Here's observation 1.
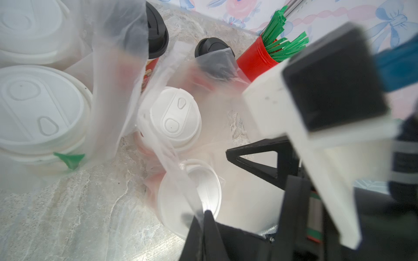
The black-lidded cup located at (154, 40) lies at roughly 205 millimeters from the camera.
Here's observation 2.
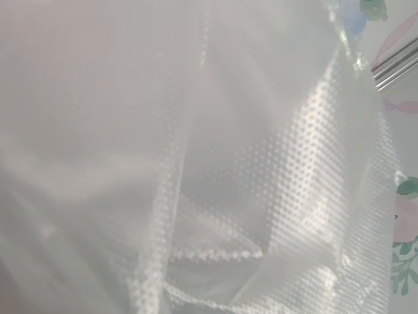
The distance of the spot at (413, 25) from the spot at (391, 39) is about 45 millimeters.
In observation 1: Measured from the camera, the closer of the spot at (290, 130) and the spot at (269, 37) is the spot at (290, 130).
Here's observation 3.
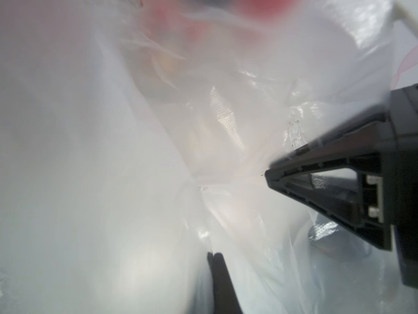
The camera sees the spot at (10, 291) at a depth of 193 millimeters.
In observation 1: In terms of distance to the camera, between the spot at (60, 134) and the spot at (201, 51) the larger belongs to the spot at (201, 51).
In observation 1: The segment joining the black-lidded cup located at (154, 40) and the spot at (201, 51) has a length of 86 millimeters.
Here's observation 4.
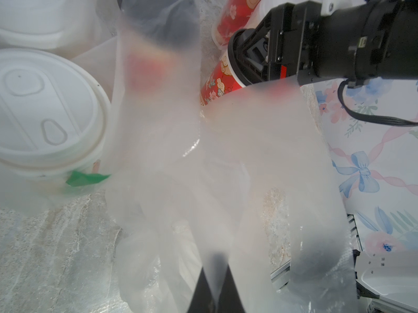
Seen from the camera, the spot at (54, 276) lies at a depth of 244 millimeters.
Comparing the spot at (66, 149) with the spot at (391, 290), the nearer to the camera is the spot at (66, 149).
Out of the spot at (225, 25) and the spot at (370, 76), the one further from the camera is the spot at (225, 25).
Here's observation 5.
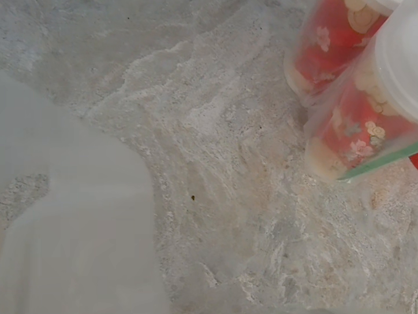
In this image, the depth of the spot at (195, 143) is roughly 405 millimeters.
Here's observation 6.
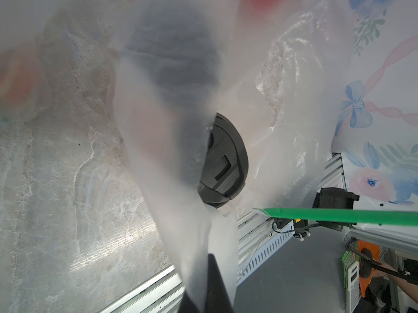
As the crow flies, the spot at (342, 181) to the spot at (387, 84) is 321 millimeters.
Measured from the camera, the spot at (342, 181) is 674 millimeters away.
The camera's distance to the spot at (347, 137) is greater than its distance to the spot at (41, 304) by 411 millimeters.
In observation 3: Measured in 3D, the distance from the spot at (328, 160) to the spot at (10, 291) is 330 millimeters.
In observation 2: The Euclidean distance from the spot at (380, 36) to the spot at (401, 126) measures 171 millimeters.
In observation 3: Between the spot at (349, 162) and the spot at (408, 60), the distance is 570 millimeters.
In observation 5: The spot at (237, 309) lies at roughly 352 millimeters from the camera.
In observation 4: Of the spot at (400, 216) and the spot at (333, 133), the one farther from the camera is the spot at (333, 133).
